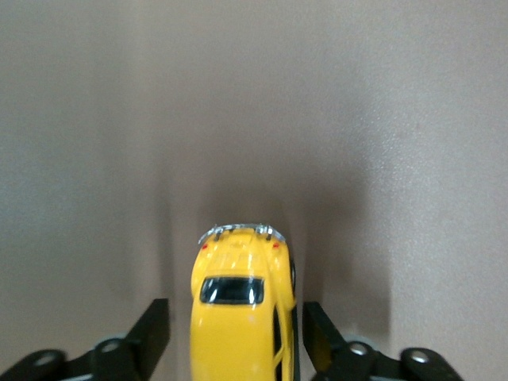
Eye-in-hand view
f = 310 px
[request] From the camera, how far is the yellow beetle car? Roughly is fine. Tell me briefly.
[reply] Around 11 centimetres.
